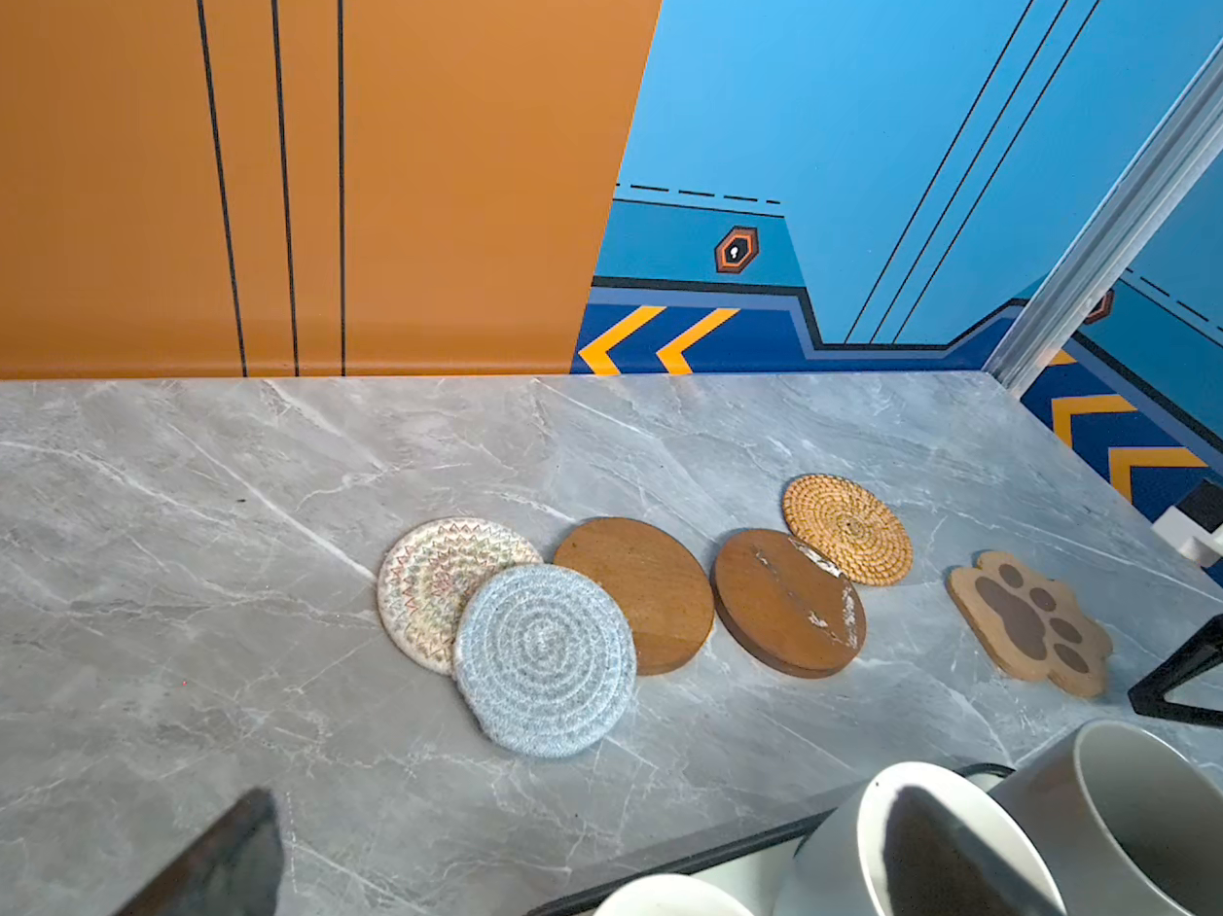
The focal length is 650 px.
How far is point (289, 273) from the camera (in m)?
0.478
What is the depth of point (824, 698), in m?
0.416
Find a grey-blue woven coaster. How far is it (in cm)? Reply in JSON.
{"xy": [547, 642], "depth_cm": 37.8}
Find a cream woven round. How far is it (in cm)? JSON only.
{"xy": [437, 565], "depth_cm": 40.6}
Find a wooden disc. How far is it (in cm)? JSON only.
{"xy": [625, 552], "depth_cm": 44.4}
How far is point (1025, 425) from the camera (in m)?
0.732
